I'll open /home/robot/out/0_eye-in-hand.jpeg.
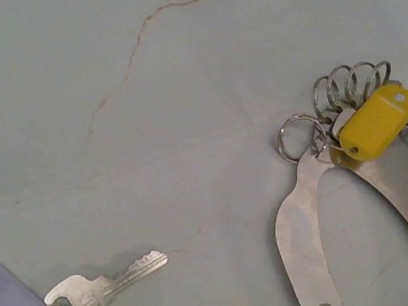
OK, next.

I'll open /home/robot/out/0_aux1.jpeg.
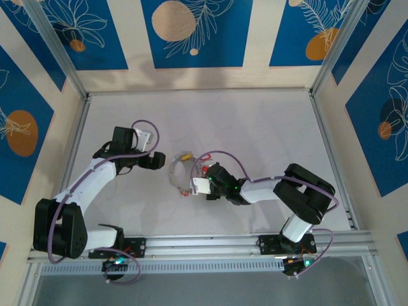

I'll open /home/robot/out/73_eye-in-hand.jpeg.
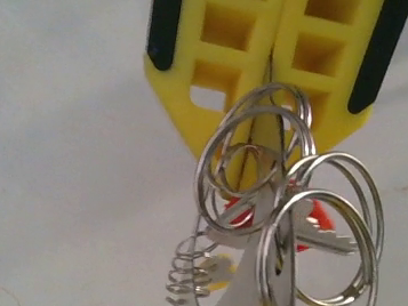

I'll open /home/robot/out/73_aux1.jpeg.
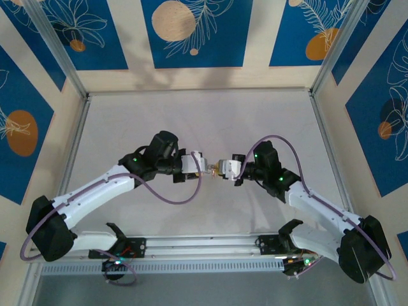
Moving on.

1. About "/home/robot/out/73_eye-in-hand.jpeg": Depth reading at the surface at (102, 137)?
0.397 meters
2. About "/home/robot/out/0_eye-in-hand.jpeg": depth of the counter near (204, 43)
0.225 meters
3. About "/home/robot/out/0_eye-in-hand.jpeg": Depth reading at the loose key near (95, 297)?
0.185 meters
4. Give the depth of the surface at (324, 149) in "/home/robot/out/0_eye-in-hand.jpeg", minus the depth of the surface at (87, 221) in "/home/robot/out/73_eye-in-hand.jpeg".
-0.141 meters
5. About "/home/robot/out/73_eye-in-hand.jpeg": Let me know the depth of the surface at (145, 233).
0.335 meters
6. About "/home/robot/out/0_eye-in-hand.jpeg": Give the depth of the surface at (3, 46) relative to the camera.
0.208 meters
